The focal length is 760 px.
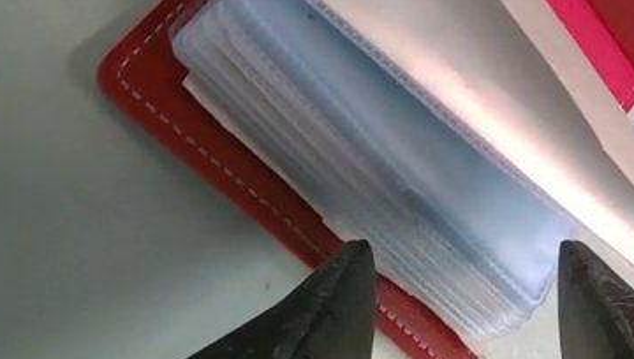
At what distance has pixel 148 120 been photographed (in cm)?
14.6

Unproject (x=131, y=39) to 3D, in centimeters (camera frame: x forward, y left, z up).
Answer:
(14.5, 3.2, 2.5)

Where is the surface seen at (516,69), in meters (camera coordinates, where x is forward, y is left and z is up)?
(0.130, -0.035, 0.020)

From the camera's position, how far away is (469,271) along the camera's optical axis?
15.8 centimetres

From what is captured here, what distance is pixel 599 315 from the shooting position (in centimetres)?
9.8

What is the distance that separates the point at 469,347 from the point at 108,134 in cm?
9.1

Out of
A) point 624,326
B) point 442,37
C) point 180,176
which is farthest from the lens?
point 180,176

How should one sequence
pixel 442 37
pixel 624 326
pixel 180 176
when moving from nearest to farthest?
pixel 624 326
pixel 442 37
pixel 180 176

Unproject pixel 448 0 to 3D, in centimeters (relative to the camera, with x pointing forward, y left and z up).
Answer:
(12.8, -2.3, 3.1)

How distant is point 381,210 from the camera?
0.153m

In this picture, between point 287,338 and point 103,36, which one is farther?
point 103,36

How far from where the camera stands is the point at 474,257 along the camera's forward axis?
15.5 cm

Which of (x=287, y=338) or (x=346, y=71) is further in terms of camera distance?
(x=346, y=71)

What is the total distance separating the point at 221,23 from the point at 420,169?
45 mm

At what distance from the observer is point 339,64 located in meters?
0.137

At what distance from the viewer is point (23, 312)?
0.462ft

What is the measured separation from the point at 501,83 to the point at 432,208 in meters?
0.031

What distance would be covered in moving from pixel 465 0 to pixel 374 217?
51 millimetres

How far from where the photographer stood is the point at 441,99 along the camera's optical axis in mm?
129

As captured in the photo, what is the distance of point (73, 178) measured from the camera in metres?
0.143

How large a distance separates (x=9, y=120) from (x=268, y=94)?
4.2cm
